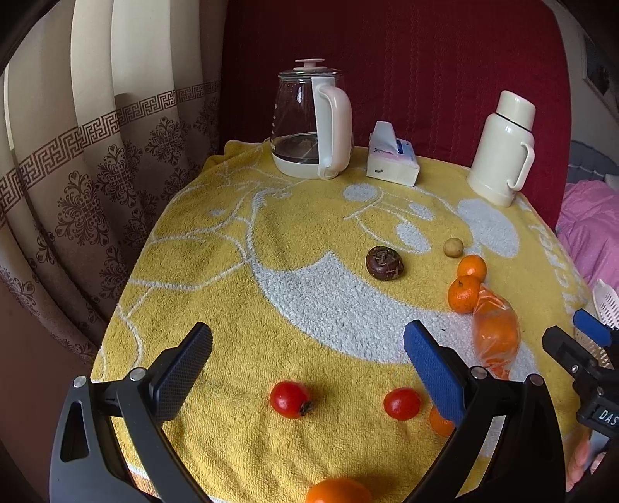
(1) Report the point-to-point distance between the surface at column 213, row 385 and the surface at column 289, row 233.
Solution: around 0.191 m
(2) Q: distance between the surface at column 320, row 233 and the surface at column 187, row 433?
Solution: around 0.254 m
(3) Please tell me the depth of the surface at column 195, row 348 as seen from the camera.
Solution: around 0.090 m
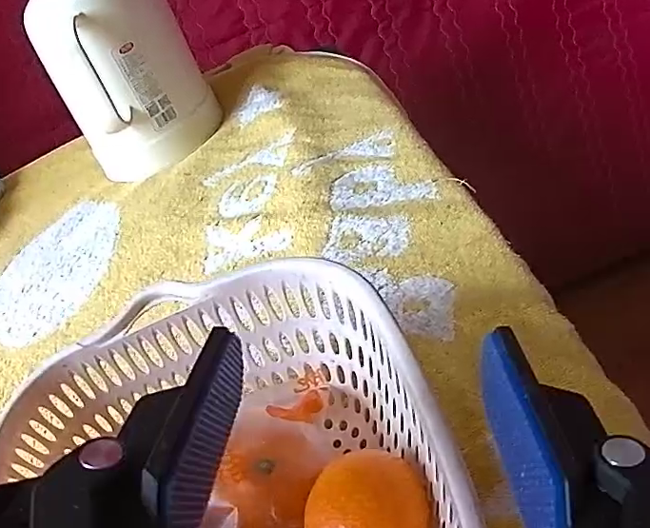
(4) Report the point-to-point distance between the surface at column 109, row 358 and the surface at column 508, row 209.
Solution: around 0.928 m
(5) Q: distance between the surface at column 261, row 26 and the surface at column 614, row 247?
Solution: around 0.799 m
(6) Please tell me the depth of the surface at column 261, row 26 as seen from the camera.
Solution: around 0.906 m
